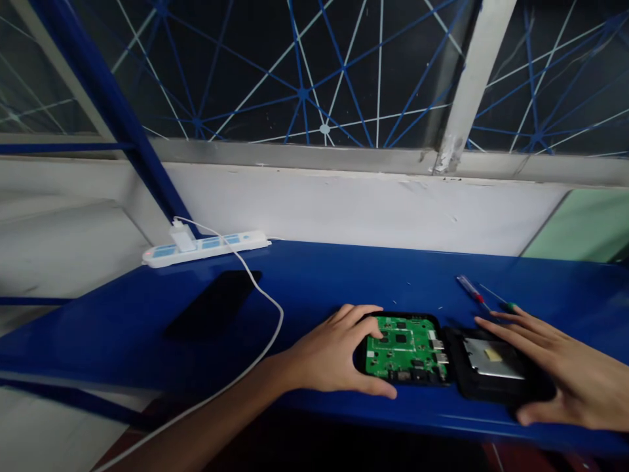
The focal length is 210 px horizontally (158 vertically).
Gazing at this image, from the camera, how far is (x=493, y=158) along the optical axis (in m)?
0.409

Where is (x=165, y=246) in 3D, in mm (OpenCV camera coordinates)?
(-332, 32, 568)

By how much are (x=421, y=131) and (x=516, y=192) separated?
0.277 metres

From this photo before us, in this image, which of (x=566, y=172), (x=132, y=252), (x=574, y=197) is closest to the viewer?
(x=574, y=197)

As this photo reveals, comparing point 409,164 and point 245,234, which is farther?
point 245,234

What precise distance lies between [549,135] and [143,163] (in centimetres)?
91.1

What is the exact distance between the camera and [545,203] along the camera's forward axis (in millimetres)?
352

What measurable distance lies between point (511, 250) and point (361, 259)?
0.399 metres

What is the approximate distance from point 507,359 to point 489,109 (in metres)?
0.609

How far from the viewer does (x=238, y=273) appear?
44.6 cm

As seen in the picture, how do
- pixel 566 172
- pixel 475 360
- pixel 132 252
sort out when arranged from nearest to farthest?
pixel 475 360
pixel 566 172
pixel 132 252

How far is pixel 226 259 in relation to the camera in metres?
0.585

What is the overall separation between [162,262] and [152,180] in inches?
9.85

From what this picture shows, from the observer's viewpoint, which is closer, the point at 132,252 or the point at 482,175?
the point at 482,175

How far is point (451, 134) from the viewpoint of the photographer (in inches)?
14.90

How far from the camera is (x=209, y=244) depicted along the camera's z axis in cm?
56.5

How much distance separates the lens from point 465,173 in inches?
17.69

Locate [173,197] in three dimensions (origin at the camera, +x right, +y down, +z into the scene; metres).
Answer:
(-0.331, -0.126, 0.594)

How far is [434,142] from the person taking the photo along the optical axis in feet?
1.334

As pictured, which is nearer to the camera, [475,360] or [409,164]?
[475,360]

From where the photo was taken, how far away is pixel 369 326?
10.36 inches

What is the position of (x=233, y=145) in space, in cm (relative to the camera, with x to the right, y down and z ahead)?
(-19.2, -29.6, 56.4)

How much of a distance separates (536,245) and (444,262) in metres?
0.227
